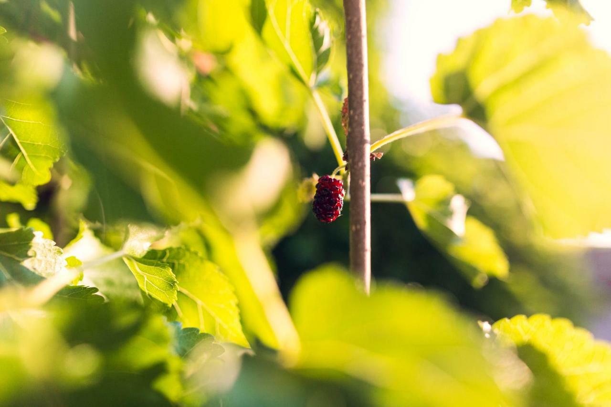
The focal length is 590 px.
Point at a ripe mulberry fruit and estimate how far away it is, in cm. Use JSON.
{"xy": [328, 199], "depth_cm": 24.8}
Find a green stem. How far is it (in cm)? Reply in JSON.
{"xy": [418, 129], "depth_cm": 23.1}
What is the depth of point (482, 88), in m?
0.24
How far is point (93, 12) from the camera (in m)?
0.10
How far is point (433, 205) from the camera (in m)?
0.32
